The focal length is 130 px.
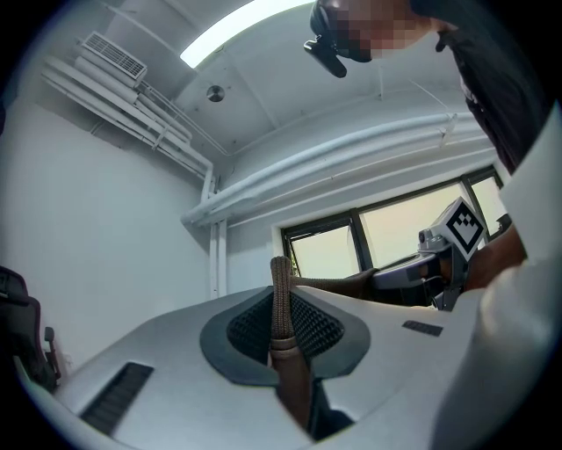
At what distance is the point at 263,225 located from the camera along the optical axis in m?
1.61

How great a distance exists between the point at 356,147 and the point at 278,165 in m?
0.61

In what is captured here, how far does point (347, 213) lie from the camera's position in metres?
1.45

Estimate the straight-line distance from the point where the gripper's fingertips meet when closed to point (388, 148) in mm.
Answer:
1332

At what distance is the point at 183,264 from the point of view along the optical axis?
4.854 ft

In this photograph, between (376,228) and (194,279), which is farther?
(194,279)

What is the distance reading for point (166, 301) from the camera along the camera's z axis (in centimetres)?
111.9

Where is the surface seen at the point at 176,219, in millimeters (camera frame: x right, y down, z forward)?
(-1432, -67, 1534)

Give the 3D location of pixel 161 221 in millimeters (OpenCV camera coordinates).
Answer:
(-1507, -28, 1333)

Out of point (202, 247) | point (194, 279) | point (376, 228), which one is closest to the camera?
point (376, 228)

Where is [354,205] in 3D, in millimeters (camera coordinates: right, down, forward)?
(786, -204, 1315)

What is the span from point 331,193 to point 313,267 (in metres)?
1.01

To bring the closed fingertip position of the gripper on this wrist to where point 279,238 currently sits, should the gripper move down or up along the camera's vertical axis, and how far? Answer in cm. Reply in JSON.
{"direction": "down", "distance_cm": 13.2}

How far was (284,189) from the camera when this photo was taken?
4.083 feet

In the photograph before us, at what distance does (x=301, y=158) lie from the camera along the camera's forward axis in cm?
93.4

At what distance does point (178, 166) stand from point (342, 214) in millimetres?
2468

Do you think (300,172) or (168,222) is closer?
(300,172)

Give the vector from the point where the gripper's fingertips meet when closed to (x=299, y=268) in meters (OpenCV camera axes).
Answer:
(0.245, 0.577, 1.711)

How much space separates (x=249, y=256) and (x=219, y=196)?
0.80 meters

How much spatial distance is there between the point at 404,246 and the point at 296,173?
4.622 feet

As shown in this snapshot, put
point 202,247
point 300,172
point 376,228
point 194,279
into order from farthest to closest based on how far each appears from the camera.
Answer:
point 202,247, point 194,279, point 376,228, point 300,172

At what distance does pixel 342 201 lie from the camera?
1.25 meters

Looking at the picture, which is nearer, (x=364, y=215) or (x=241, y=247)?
(x=364, y=215)

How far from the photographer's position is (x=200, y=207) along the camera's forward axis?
1.40 m

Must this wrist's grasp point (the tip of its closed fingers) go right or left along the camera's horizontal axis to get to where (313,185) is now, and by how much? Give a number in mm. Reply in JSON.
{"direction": "right", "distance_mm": 333}

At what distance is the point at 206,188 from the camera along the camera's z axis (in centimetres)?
153.1

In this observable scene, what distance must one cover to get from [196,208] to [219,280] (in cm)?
91.7
